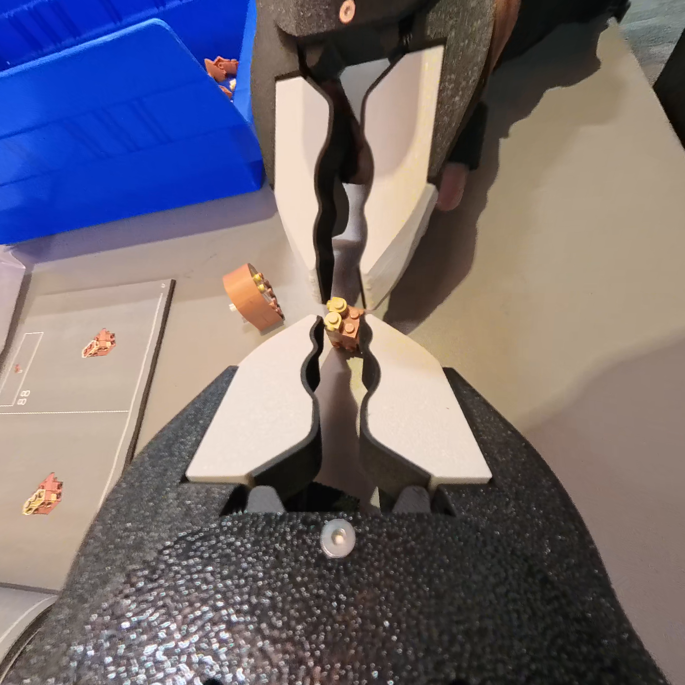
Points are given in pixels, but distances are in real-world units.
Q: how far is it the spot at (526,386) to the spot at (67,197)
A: 34 cm
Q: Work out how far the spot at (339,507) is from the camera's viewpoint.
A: 14 cm
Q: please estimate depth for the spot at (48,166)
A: 19 cm
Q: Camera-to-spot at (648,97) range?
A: 18 cm
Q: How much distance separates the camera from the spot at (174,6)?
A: 26 cm
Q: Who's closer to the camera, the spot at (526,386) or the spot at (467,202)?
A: the spot at (526,386)
